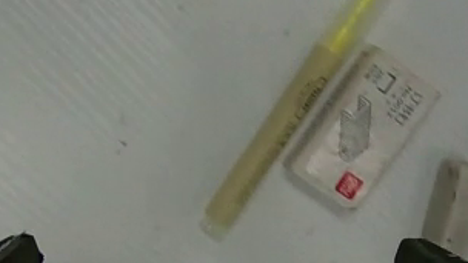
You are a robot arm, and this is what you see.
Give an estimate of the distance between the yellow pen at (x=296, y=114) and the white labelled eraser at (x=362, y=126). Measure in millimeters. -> 24 mm
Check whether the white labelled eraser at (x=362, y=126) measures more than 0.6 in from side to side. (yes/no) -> yes
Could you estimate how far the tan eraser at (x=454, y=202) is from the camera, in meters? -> 0.219 m
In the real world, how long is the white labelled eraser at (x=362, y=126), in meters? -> 0.052 m
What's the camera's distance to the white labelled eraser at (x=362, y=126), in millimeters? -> 215 mm
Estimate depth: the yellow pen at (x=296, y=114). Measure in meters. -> 0.221 m
